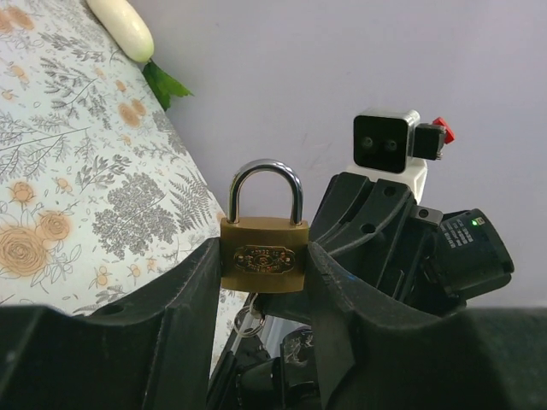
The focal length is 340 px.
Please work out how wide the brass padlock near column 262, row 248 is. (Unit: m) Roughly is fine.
roughly 0.04m
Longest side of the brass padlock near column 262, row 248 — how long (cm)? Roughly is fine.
That's around 6cm.
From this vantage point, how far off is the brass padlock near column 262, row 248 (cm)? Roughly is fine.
14cm.
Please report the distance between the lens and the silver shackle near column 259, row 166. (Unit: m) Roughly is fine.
0.13m, roughly.
